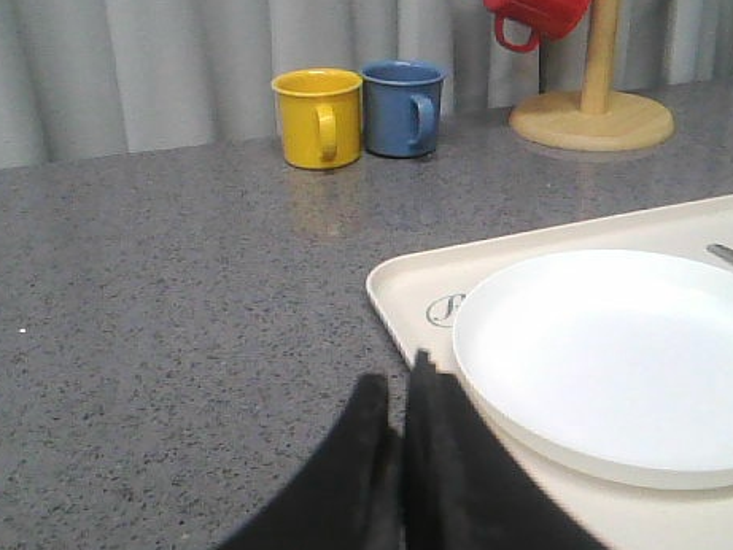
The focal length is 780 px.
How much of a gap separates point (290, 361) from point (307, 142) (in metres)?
0.280

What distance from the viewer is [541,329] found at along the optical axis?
424mm

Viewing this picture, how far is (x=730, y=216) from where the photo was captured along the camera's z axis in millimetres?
539

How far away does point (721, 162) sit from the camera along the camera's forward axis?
0.638 meters

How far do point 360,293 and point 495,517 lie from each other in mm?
399

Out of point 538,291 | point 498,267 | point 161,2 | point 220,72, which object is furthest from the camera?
point 220,72

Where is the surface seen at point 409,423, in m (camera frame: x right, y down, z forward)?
(0.007, 0.022, 0.118)

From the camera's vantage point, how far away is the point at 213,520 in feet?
1.059

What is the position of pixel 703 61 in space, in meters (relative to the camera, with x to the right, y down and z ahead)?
(0.380, -0.241, 0.856)

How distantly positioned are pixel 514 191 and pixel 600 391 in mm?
260

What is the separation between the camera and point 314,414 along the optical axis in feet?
1.238

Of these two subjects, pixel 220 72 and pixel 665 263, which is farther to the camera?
pixel 220 72

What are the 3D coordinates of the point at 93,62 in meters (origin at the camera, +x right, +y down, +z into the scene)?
(-0.234, -0.183, 0.683)

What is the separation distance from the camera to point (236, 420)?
37.7cm

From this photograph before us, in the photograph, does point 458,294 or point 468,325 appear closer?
point 468,325

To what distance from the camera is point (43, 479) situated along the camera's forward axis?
0.350 m

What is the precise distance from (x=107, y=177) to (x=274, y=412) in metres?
0.366

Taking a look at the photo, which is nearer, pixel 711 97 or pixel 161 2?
pixel 161 2

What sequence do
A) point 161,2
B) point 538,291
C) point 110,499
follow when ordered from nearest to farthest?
point 110,499
point 538,291
point 161,2

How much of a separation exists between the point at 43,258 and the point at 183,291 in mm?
115

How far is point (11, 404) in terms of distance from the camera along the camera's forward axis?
0.398 meters

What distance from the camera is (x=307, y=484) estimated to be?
0.288 feet

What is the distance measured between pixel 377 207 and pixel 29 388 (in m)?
0.277
